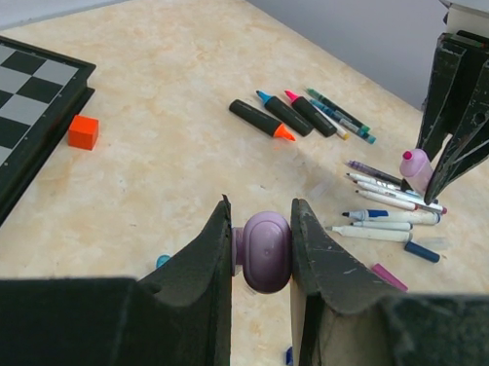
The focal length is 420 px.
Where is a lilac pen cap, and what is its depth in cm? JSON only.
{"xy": [267, 250], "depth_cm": 12.0}
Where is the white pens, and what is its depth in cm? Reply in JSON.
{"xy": [387, 213], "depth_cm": 51.3}
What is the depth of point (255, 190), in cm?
49.2
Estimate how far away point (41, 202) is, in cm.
39.7
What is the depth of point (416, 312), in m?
0.035
